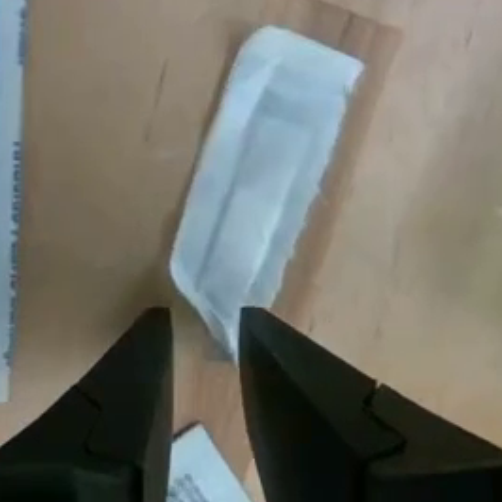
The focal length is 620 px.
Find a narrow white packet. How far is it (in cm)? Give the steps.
Location: (291, 80)
Edges: (205, 323), (308, 39)
Apparent span = √((308 − 205)² + (323 − 39)²) = 302 px
True span ≈ 5.1 cm
Depth = focal length × true span ÷ apparent span = 620 × 5.1 ÷ 302 = 10.5 cm
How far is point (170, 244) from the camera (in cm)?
10.3
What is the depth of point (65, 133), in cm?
9.2
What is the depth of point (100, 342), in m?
0.105
